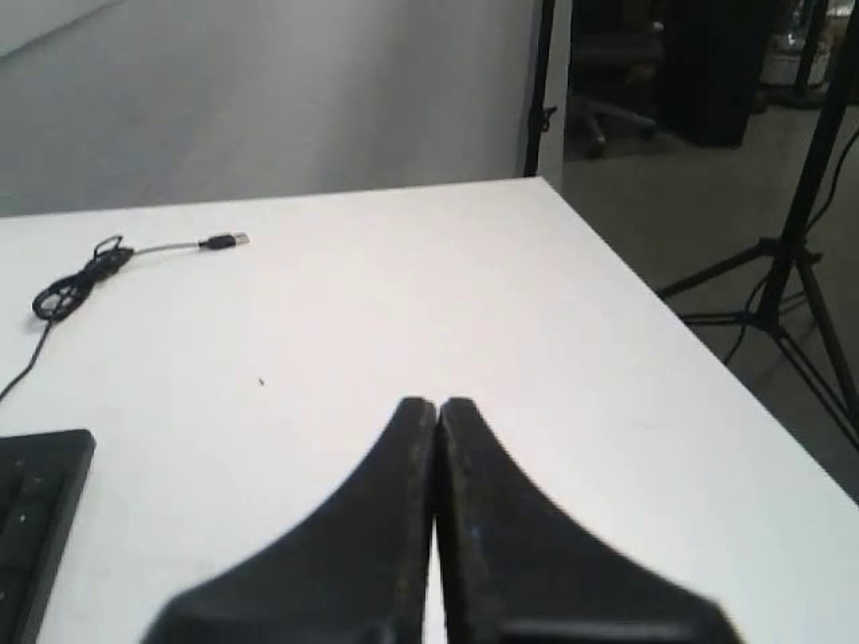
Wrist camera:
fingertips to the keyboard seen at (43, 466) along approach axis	6.6 in.
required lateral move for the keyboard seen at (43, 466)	Left.
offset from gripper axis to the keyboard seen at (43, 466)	7.1 in left, then 4.4 in down.
